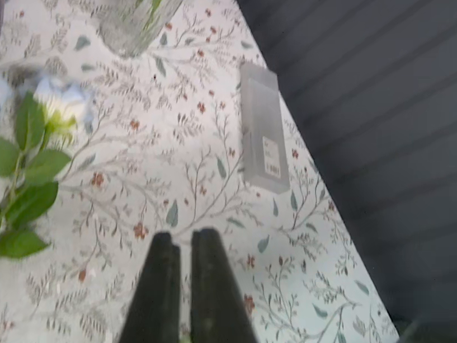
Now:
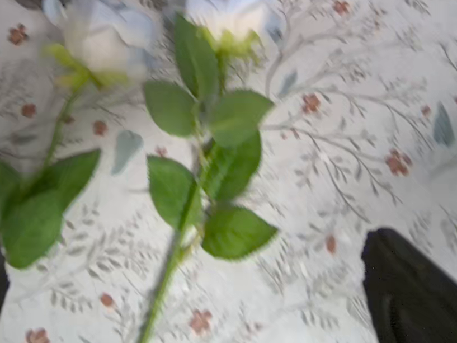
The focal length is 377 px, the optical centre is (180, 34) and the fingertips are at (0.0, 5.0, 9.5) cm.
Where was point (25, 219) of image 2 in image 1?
out of view
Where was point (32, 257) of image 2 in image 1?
out of view
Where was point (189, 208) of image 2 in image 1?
out of view
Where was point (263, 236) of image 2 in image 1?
[38, 249]
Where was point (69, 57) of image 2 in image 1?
out of view
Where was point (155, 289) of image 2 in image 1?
out of view
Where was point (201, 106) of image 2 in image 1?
[23, 157]
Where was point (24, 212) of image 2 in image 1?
out of view
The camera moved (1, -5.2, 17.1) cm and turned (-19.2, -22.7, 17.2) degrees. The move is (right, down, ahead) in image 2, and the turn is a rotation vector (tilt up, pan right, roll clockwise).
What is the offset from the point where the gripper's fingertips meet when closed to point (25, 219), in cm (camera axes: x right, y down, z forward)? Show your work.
Match in image 1: out of view, so can't triangulate
Depth ≈ 24.0 cm
Right of the camera ≈ -9.9 cm
Down from the camera ≈ 11.0 cm
From the fingertips = (right, down, depth) − fingertips = (-9.9, 11.0, 24.0) − (0.0, 5.0, 9.5) = (-9.9, 6.0, 14.5) cm
Between the fingers? no
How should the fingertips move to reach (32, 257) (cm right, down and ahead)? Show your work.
Match in image 1: out of view, so can't triangulate
Depth ≈ 23.9 cm
Right of the camera ≈ -9.4 cm
Down from the camera ≈ 13.2 cm
From the fingertips = (right, down, depth) − fingertips = (-9.4, 13.2, 23.9) − (0.0, 5.0, 9.5) = (-9.4, 8.2, 14.4) cm
Between the fingers? no
